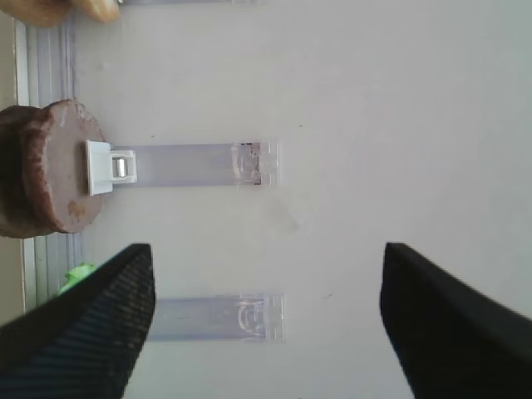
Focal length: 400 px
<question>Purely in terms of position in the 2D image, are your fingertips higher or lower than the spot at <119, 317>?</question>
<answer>Higher.</answer>
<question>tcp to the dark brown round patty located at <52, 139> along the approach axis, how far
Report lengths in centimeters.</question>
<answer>Approximately 13.6 cm.</answer>
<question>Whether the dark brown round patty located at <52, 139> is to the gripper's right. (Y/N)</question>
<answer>N.</answer>
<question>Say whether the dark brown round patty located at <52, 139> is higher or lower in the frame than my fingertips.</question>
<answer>Higher.</answer>
